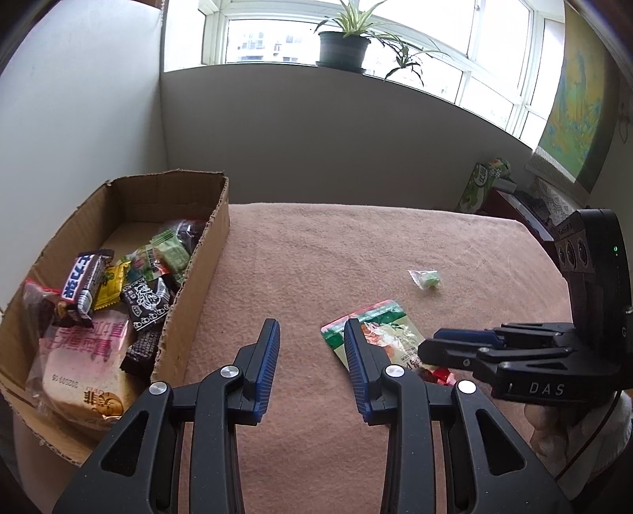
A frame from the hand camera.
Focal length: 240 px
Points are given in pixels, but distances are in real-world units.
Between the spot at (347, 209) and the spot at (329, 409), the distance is 239mm.
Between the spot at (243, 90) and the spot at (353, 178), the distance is 436mm.
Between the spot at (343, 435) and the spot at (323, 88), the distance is 700mm.
